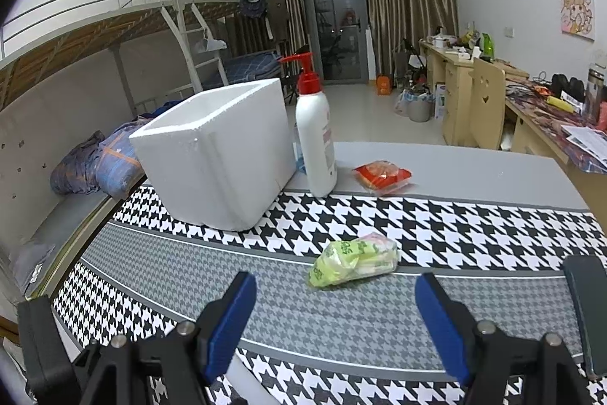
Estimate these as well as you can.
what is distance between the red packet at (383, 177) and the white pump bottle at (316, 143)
4.2 inches
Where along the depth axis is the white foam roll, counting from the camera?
6.4 inches
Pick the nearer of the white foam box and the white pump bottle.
The white foam box
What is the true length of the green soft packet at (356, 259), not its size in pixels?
3.6 inches
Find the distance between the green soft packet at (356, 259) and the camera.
9.7 inches
